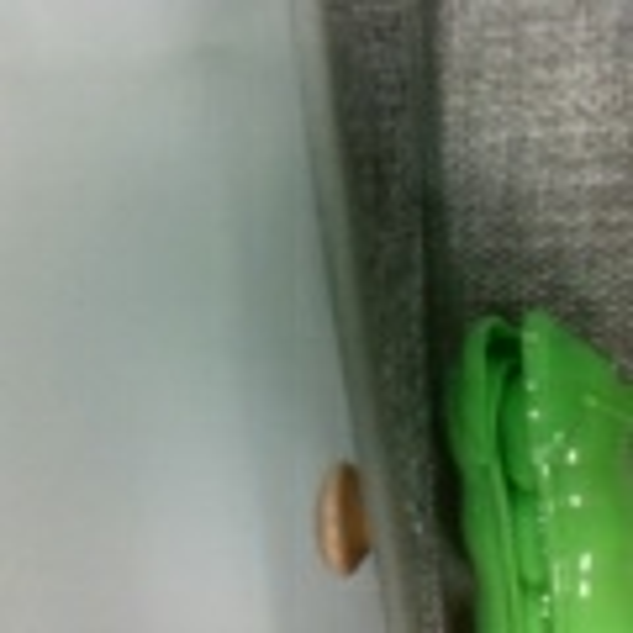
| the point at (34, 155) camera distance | 249 mm. |
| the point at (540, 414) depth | 144 mm. |
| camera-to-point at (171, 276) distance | 166 mm. |
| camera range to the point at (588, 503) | 149 mm. |
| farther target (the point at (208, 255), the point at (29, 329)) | The point at (29, 329). |
